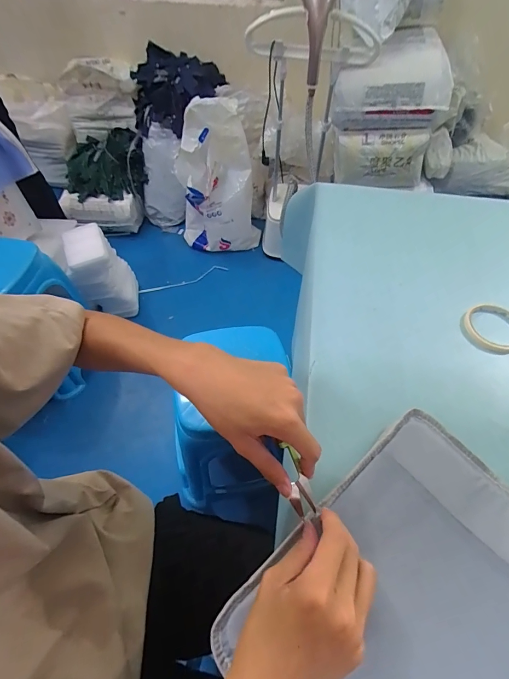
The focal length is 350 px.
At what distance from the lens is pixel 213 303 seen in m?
1.620

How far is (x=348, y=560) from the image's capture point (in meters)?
0.267

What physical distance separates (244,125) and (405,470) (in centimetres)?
169.1

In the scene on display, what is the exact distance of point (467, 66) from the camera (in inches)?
55.67

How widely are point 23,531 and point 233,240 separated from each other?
1501 mm

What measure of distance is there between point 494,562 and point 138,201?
6.439ft

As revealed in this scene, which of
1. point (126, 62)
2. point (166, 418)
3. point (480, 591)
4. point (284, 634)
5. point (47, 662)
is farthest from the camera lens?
point (126, 62)

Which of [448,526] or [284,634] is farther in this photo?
[448,526]

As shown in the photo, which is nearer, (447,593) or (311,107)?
(447,593)

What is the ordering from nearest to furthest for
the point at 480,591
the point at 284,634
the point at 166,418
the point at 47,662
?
the point at 284,634, the point at 480,591, the point at 47,662, the point at 166,418

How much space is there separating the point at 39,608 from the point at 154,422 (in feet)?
2.794

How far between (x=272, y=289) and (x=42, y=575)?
1.351 metres

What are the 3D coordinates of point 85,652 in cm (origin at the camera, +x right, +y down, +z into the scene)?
(-18.7, 34.7, 38.3)

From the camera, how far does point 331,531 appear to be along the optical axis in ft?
0.911

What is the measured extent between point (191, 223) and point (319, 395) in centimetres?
150.1

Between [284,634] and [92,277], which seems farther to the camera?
[92,277]

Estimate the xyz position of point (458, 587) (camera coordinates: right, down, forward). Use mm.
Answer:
(188, 228, 318)

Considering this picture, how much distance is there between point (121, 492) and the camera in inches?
20.89

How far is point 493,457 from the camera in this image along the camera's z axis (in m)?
0.438

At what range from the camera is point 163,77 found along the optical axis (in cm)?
156.2

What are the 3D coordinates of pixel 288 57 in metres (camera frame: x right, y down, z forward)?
(0.118, -0.974, 1.192)

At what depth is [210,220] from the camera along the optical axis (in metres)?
1.648

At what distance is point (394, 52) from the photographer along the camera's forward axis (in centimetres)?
124.7
